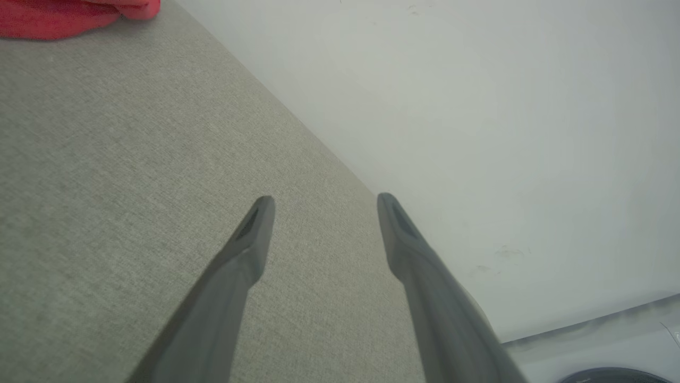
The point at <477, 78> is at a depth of 55.0 centimetres.
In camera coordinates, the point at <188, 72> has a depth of 28.6 centimetres.
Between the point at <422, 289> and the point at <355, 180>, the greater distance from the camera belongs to the point at <355, 180>.
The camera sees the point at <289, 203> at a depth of 28.6 centimetres.
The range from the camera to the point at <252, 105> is 35.0 centimetres.
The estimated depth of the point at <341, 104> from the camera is 61.2 centimetres.
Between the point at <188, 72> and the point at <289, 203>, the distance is 18.6 centimetres.
